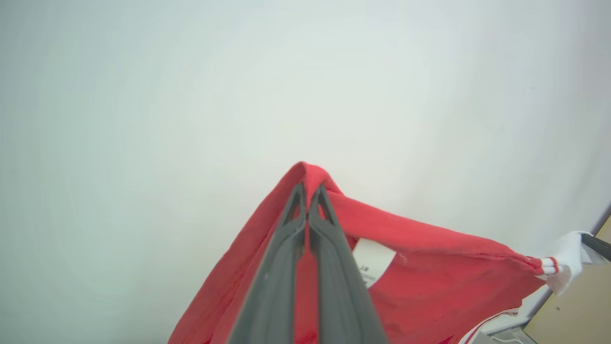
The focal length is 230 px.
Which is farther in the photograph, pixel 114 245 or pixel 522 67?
pixel 522 67

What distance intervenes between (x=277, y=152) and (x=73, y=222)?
0.296 m

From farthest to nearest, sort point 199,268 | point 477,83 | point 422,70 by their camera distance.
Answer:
point 477,83 > point 422,70 > point 199,268

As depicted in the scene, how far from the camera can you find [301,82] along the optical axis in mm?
315

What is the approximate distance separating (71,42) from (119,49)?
0.164 feet

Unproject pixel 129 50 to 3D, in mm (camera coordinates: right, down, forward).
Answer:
(-200, -131, 259)

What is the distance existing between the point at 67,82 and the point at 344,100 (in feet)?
1.123

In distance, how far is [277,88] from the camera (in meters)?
0.309

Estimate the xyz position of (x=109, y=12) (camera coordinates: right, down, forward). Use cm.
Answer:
(-21.3, -16.7, 24.3)

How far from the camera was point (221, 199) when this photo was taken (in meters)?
0.343

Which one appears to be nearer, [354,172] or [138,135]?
[138,135]

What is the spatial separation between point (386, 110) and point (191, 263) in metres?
0.391

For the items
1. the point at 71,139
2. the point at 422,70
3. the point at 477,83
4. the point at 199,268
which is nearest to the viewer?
the point at 71,139

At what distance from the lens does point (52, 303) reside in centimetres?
33.8

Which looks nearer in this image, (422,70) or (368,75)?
(368,75)

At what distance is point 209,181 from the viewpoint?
330mm

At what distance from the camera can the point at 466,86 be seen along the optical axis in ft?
1.505

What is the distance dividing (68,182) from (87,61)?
0.155 meters

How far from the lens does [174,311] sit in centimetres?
39.5

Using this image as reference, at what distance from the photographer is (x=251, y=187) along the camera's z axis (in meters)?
0.347

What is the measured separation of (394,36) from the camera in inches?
14.58

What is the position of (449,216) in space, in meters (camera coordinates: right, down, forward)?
(0.297, 0.105, 0.471)

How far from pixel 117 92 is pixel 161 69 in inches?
2.36
